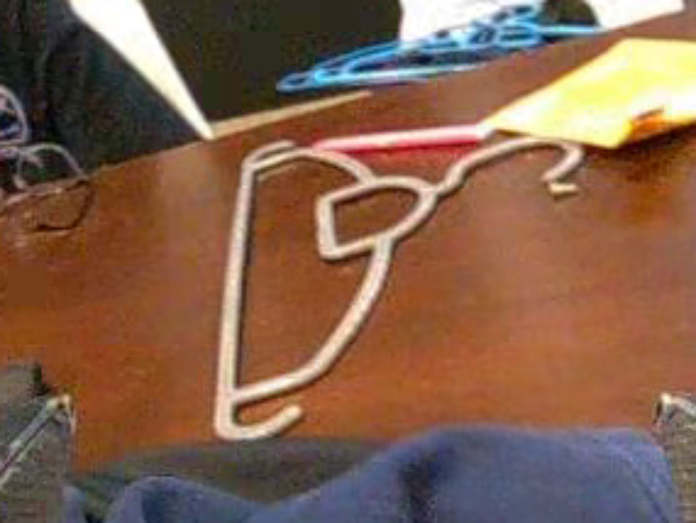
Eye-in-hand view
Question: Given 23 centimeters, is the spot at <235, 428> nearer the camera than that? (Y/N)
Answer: N

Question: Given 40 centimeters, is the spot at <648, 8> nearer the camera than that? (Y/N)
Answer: N

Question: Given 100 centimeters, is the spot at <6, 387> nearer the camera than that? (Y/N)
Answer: Y

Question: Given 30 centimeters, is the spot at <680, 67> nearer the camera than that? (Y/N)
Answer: N

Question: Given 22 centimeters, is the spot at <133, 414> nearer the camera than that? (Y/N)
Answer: N

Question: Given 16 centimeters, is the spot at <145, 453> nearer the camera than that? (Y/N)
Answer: N

